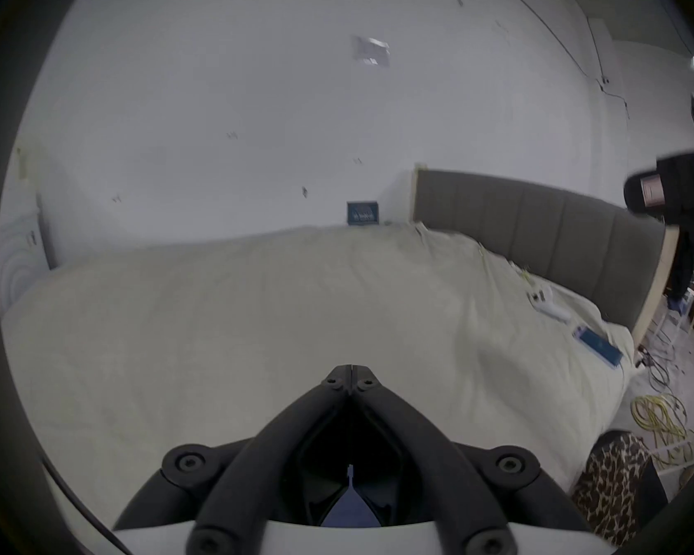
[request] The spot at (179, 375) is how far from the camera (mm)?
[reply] 287 mm
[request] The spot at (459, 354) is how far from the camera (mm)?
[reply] 363 mm
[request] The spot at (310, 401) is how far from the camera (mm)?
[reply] 80 mm
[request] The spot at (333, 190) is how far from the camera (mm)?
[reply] 1115 mm
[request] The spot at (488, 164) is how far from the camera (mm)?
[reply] 1373 mm
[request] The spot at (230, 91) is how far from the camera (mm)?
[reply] 738 mm
